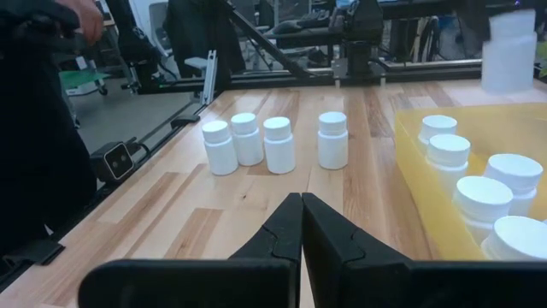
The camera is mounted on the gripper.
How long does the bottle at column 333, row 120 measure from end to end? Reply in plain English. About 0.077 meters, I think.
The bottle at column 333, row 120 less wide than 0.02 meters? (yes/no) no
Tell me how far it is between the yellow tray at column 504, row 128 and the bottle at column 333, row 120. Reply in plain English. About 0.219 meters, straight-line.
